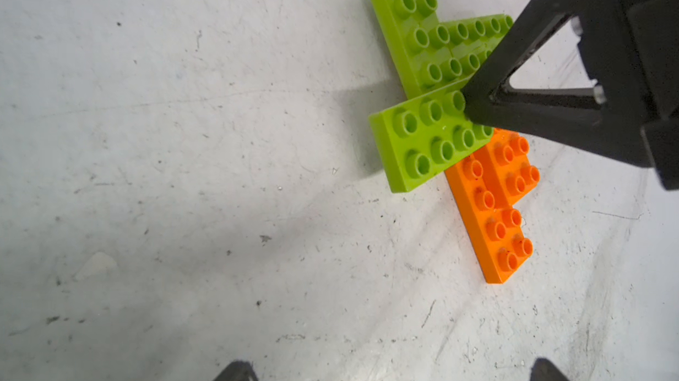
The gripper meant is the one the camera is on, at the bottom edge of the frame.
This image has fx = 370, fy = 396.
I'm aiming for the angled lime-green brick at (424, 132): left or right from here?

right

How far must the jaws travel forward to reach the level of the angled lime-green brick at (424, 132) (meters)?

0.080 meters

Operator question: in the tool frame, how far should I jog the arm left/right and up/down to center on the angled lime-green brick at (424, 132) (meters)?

0.022 meters right / 0.030 meters up

